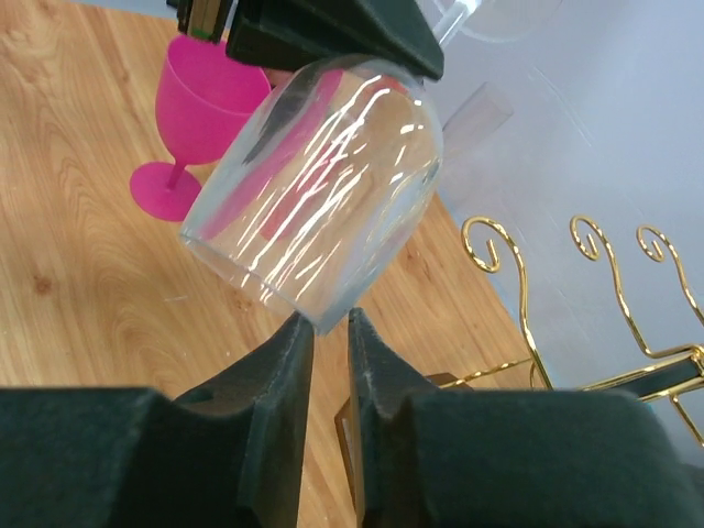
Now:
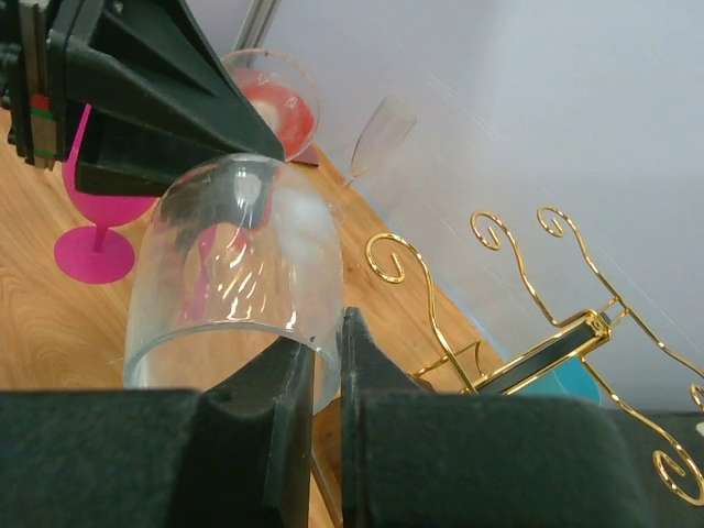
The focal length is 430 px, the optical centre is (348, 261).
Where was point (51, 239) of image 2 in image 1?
[129, 168]
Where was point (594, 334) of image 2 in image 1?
[699, 374]
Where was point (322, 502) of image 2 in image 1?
[347, 486]
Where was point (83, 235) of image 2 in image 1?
[159, 171]
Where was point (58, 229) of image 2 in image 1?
[137, 159]
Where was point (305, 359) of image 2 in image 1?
on the gripper
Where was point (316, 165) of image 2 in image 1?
hidden
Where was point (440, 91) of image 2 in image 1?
[542, 87]
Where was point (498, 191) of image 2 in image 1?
[584, 204]
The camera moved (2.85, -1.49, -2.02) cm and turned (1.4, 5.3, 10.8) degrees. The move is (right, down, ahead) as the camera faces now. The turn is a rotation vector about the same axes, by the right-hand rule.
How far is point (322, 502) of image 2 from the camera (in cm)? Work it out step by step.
In image 1: (347, 486)
Lens distortion: small
Corrected for the turn = (347, 486) rotated by (-1.4, -5.3, -10.8) degrees = (351, 499)
Parallax in x = 351 − 322 = 29 px
Pixels from centre = 351 − 348 = 3 px
Depth = (focal length × move right − pixels from centre × move ahead) ÷ parallax = (430 × 2.85 − 3 × (-2.02)) ÷ 29 = (1225.5 − (-6.06)) ÷ 29 = 1231.56 ÷ 29 = 42.5 cm
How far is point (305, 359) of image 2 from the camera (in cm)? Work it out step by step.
In image 1: it moves with the camera, so can't triangulate
Depth ≈ 9.8 cm
